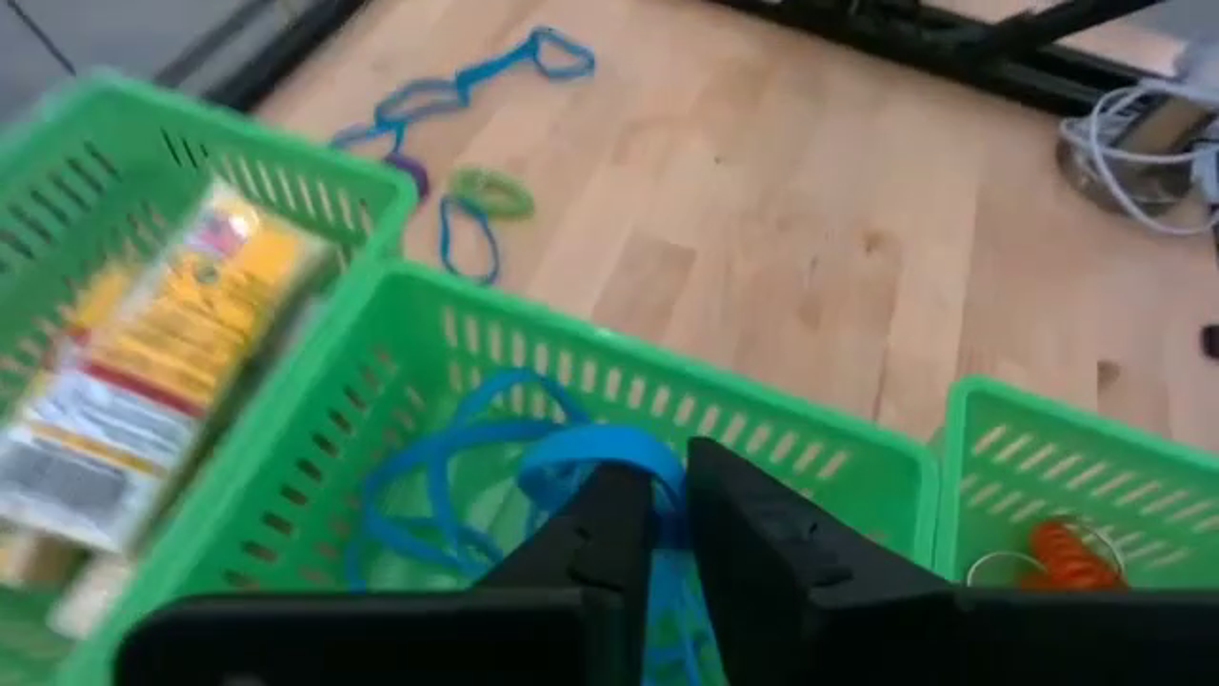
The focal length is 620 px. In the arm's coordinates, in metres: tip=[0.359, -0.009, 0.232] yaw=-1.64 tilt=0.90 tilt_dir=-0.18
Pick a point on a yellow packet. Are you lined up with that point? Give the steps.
Yellow packet: pixel (103, 437)
Where the gripper would land, going straight down: (575, 627)
Error right in the image ≈ -0.118 m
Error up in the image ≈ 0.012 m
Image right, in the arm's axes = (cos(yaw), sin(yaw)) = (cos(-1.64), sin(-1.64)) = (-0.069, -0.998)
Image up, in the arm's axes = (-sin(yaw), cos(yaw)) = (0.998, -0.069)
Move = error right × image right + error up × image up = -0.118 × (-0.069, -0.998) + 0.012 × (0.998, -0.069) = (0.020, 0.117) m
Goal = tip + move = (0.359, -0.009) + (0.020, 0.117) = (0.379, 0.108) m
Length of the move = √(0.020² + 0.117²) = 0.119 m
Lined up (within 0.02 m)? 0.119 ≥ 0.02, so no
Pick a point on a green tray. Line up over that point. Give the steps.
Green tray: pixel (111, 159)
Where the gripper would land, going straight down: (575, 627)
Error right in the image ≈ -0.165 m
Error up in the image ≈ 0.113 m
Image right, in the arm's axes = (cos(yaw), sin(yaw)) = (cos(-1.64), sin(-1.64)) = (-0.069, -0.998)
Image up, in the arm's axes = (-sin(yaw), cos(yaw)) = (0.998, -0.069)
Move = error right × image right + error up × image up = -0.165 × (-0.069, -0.998) + 0.113 × (0.998, -0.069) = (0.124, 0.157) m
Goal = tip + move = (0.359, -0.009) + (0.124, 0.157) = (0.483, 0.148) m
Length of the move = √(0.124² + 0.157²) = 0.200 m
Already lined up (within 0.02 m)? 0.200 ≥ 0.02, so no
